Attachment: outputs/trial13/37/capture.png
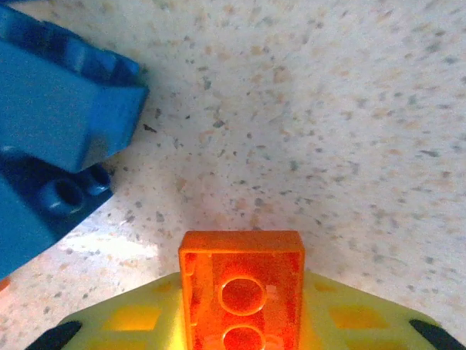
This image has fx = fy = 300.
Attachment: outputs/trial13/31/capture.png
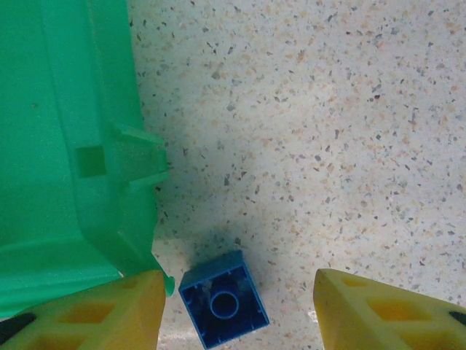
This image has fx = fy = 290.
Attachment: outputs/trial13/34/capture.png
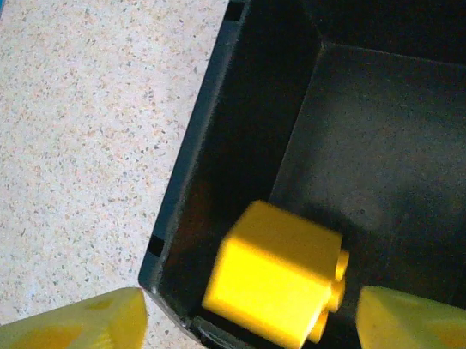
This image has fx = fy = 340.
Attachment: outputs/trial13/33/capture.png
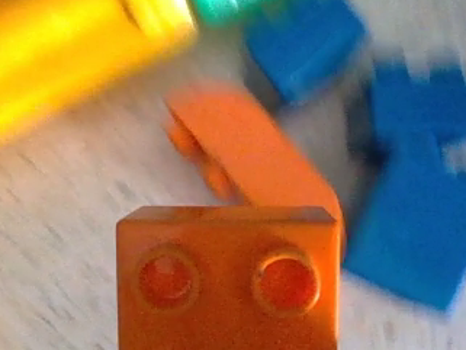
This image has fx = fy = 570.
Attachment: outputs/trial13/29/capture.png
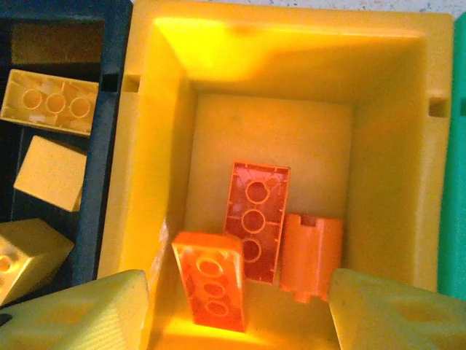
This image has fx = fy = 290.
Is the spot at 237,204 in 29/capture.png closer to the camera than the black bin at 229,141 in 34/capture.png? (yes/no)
no
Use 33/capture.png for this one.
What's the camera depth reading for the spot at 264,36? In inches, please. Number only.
6.2
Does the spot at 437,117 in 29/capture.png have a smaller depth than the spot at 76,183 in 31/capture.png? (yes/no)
no
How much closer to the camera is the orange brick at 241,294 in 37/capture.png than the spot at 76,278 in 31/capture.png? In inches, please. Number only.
1.0
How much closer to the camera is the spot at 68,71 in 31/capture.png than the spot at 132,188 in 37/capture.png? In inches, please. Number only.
1.3
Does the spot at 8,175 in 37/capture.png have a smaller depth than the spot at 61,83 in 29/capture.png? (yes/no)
yes
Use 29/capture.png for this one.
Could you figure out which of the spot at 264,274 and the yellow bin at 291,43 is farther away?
spot at 264,274
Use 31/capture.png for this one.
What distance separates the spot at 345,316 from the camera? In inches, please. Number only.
2.7
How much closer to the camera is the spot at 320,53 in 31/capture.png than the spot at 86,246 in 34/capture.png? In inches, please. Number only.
4.5
